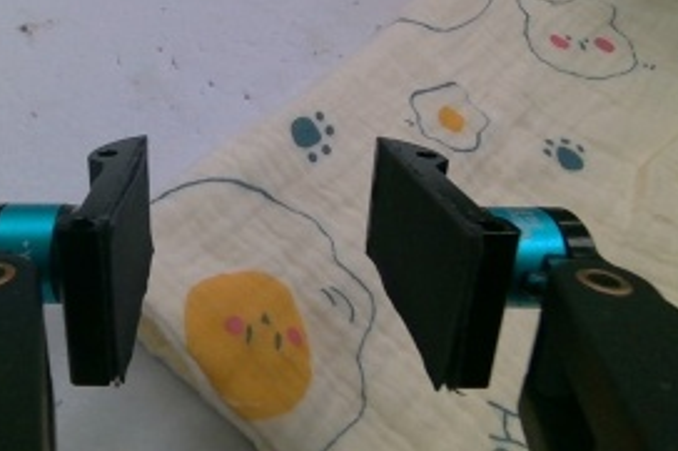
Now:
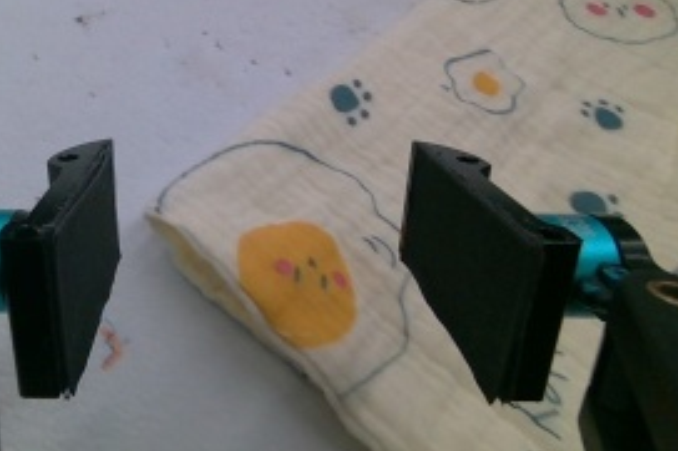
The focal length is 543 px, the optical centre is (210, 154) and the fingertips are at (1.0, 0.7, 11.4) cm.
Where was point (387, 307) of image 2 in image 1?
[344, 367]
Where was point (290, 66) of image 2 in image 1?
[250, 90]
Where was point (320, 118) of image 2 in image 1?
[279, 153]
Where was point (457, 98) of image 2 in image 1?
[422, 134]
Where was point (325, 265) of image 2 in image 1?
[279, 321]
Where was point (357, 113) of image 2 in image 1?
[319, 148]
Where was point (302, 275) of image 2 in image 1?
[255, 334]
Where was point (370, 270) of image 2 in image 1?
[327, 325]
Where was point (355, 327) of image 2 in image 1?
[309, 392]
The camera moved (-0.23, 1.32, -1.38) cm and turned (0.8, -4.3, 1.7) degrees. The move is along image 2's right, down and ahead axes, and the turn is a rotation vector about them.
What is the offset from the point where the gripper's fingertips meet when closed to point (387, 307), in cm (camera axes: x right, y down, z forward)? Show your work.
Same point in image 1: (344, 367)
Lens distortion: small
Corrected for the turn = (344, 367) rotated by (-0.8, 4.3, -1.7) degrees = (396, 376)
Disparity in y = 376 - 307 = 69 px
Pixels from centre = 376 - 154 = 222 px
Depth = (focal length * move down - pixels from centre * move ahead) / disparity = (543 * 1.32 - 222 * (-1.38)) / 69 = (716.76 - (-306.36)) / 69 = 1023.12 / 69 = 14.8 cm
Right of the camera = (x - centre x) * depth / focal length = (387 - 210) * 14.8 / 543 = 4.8 cm
Down from the camera = (y - centre y) * depth / focal length = (307 - 154) * 14.8 / 543 = 4.2 cm
Offset = (right, down, depth) - fingertips = (4.8, 4.2, 14.8) - (1.0, 0.7, 11.4) = (3.8, 3.5, 3.4) cm
Would closing now pinch that exact spot? no
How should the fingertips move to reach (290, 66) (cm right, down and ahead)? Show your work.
Same point in image 1: (250, 90)
Lens distortion: small
Corrected for the turn = (250, 90) rotated by (-0.8, 4.3, -1.7) degrees = (289, 95)
Disparity in y = 95 - 66 = 29 px
Pixels from centre = 95 - 154 = -59 px
Depth = (focal length * move down - pixels from centre * move ahead) / disparity = (543 * 1.32 - (-59) * (-1.38)) / 29 = (716.76 - 81.42) / 29 = 635.34 / 29 = 21.9 cm
Right of the camera = (x - centre x) * depth / focal length = (290 - 210) * 21.9 / 543 = 3.2 cm
Down from the camera = (y - centre y) * depth / focal length = (66 - 154) * 21.9 / 543 = -3.5 cm
Offset = (right, down, depth) - fingertips = (3.2, -3.5, 21.9) - (1.0, 0.7, 11.4) = (2.2, -4.2, 10.5) cm
Would closing now pinch that exact spot? no
